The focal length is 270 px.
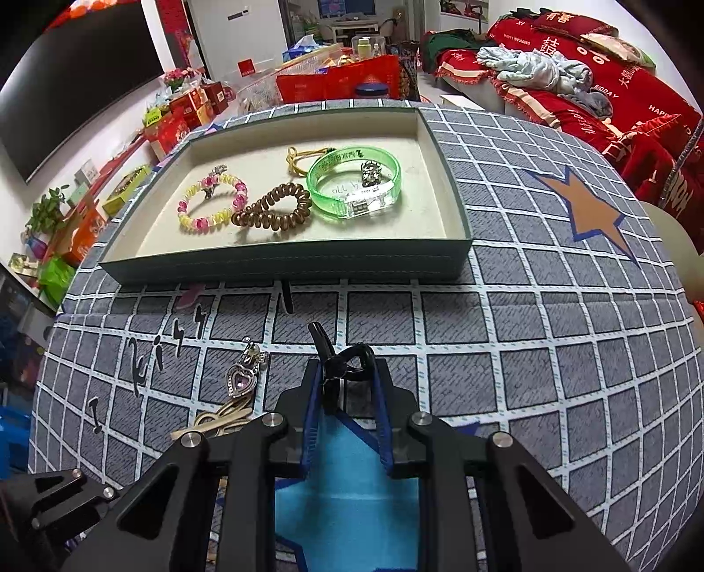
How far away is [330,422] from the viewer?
125 millimetres

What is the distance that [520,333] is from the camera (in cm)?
13.7

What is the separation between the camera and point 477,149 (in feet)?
0.797

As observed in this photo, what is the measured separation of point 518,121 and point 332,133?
30.3 cm

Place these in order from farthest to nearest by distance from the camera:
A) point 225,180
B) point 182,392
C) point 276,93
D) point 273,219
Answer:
point 276,93, point 225,180, point 273,219, point 182,392

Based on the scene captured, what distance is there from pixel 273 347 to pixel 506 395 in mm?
133

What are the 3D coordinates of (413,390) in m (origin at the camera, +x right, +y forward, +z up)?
(0.035, 0.130, -0.046)

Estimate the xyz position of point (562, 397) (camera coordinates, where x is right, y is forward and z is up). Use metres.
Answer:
(0.128, 0.112, -0.056)

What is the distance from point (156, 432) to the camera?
4.92 inches

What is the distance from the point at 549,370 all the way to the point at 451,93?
264.9cm

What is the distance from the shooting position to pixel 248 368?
5.51 inches

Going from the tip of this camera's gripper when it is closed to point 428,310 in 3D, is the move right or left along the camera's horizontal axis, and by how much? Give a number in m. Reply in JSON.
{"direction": "right", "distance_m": 0.047}

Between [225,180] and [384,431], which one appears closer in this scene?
[384,431]

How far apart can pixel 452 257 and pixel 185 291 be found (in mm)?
183

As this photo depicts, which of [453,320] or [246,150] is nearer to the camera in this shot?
[453,320]

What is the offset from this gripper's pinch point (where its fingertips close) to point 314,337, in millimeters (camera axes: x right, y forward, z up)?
(-16, 5, 18)

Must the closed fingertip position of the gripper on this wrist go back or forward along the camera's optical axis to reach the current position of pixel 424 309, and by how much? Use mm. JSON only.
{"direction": "forward", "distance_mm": 23}

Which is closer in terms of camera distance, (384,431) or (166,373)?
(384,431)

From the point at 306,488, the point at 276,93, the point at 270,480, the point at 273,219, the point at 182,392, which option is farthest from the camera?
the point at 276,93

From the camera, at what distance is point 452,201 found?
163mm

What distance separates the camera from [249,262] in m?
0.155

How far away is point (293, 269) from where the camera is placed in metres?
0.159

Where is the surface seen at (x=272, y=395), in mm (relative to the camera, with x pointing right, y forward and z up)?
(-39, 135, -50)

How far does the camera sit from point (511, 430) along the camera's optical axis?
11.0 cm

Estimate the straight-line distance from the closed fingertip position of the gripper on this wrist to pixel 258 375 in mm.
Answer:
50

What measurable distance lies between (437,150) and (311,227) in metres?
0.122
